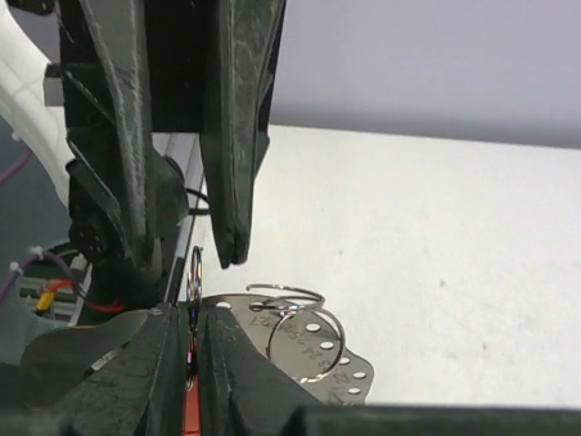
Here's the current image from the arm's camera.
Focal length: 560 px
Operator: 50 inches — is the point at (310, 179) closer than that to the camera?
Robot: Yes
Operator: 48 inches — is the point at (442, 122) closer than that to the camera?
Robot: Yes
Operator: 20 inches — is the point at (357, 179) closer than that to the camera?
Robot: No
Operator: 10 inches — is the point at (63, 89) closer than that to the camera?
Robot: Yes
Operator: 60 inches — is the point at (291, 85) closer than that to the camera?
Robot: Yes
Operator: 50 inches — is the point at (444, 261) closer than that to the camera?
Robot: Yes
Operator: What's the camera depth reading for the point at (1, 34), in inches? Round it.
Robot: Around 17 inches
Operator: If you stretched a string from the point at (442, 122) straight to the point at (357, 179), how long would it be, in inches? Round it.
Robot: Around 6 inches
